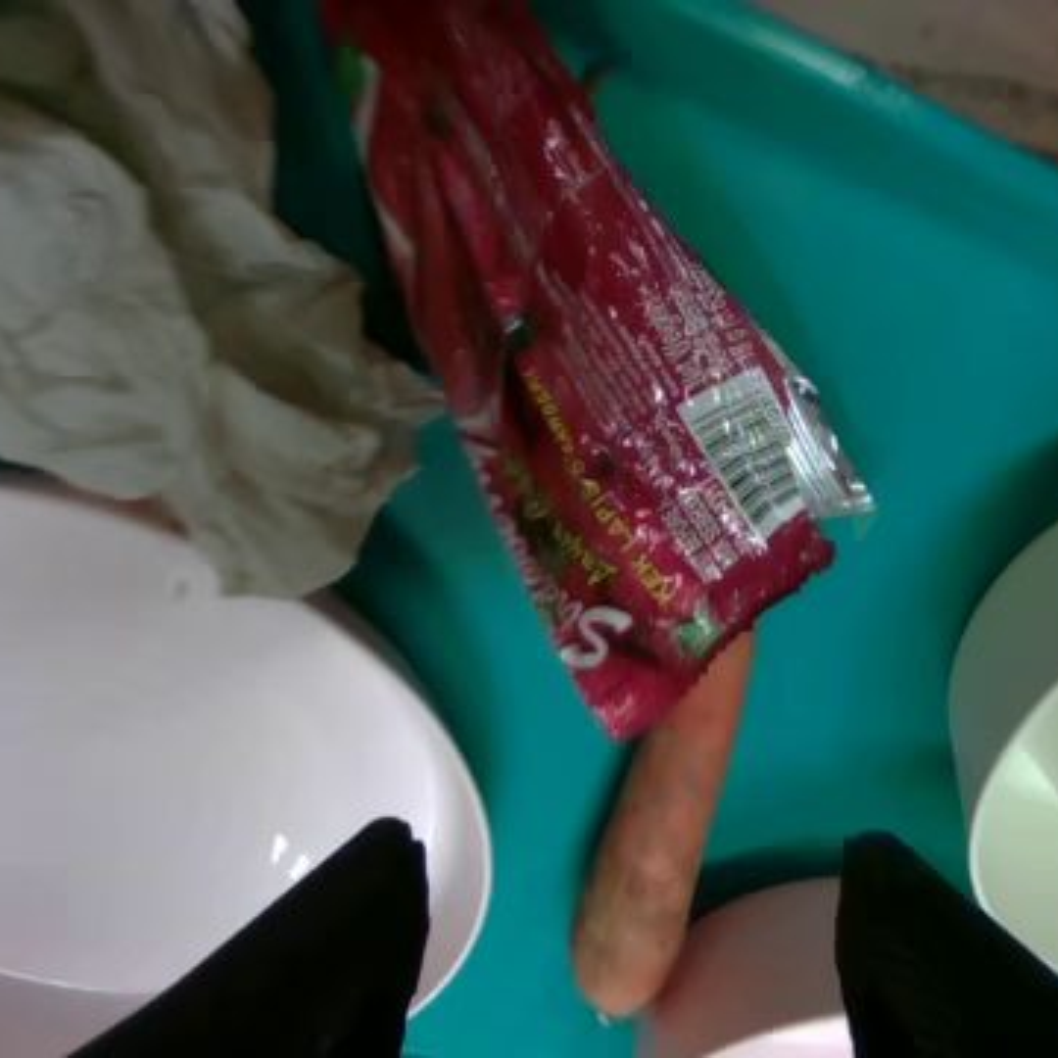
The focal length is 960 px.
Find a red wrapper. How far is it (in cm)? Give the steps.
Position in the image: (662, 468)
Edge pixels: (446, 383), (696, 258)
Apparent size = sqrt((696 - 446)**2 + (383 - 258)**2) = 280 px
True size ~ 4.5 cm
Distance = focal length * true size / apparent size = 960 * 4.5 / 280 = 15.4 cm
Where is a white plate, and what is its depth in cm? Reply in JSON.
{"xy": [39, 750], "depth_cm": 21.1}
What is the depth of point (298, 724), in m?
0.21
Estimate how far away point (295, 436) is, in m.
0.14
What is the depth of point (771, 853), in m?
0.24
